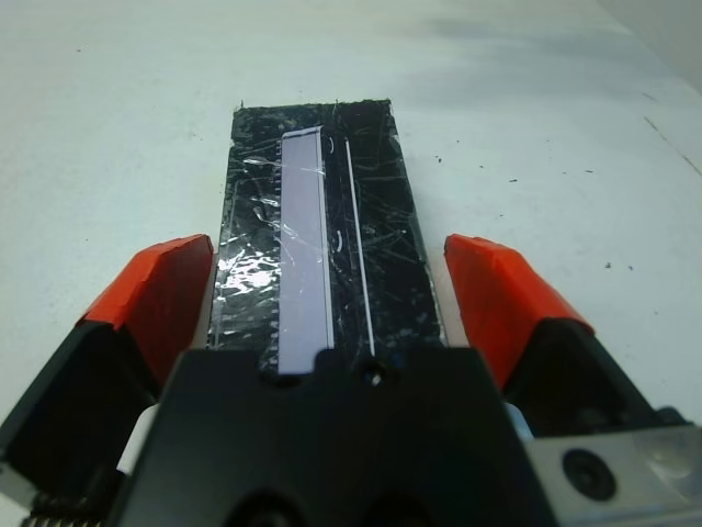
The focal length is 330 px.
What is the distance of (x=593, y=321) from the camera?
0.361ft

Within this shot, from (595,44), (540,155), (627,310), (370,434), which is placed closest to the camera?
(370,434)

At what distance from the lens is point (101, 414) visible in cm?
7.0

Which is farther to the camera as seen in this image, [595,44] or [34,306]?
[595,44]

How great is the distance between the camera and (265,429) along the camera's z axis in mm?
47

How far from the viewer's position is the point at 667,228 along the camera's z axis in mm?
131

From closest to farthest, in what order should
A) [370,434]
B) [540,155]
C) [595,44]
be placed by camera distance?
1. [370,434]
2. [540,155]
3. [595,44]

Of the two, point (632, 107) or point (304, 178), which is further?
point (632, 107)

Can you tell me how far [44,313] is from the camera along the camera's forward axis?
112 millimetres

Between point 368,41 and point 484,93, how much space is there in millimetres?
90

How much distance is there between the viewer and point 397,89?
18.8 cm

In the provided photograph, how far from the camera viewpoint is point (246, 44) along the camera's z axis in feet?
0.717

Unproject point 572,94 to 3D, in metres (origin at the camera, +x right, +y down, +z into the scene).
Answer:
(0.136, -0.103, 0.184)

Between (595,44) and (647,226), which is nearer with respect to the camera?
(647,226)

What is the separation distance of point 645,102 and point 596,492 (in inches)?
9.33

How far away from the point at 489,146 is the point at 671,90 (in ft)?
0.468

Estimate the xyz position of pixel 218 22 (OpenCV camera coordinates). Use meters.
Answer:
(-0.082, -0.185, 0.238)

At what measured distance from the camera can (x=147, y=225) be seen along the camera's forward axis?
0.133m

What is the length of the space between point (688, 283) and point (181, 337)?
17.8 cm

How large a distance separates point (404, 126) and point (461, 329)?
0.367 ft

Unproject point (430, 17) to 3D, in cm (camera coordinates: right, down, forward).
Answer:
(7.3, -19.2, 24.1)

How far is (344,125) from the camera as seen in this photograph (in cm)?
12.9

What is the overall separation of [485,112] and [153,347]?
0.617ft
